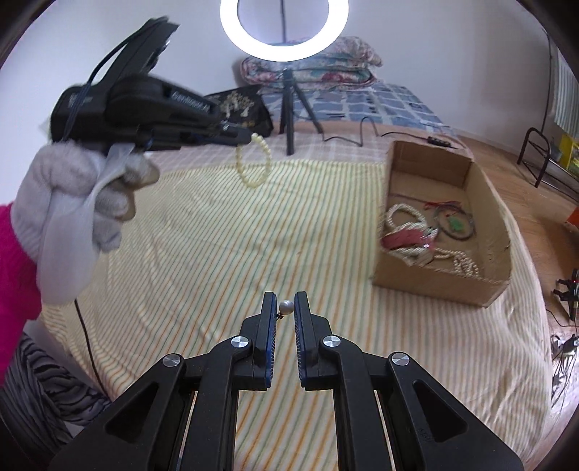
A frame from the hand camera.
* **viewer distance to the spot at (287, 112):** 43 centimetres
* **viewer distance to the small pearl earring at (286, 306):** 13 centimetres
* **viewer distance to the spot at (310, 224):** 30 centimetres
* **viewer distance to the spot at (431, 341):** 18 centimetres
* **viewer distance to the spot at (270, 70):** 93 centimetres
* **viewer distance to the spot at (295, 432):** 14 centimetres
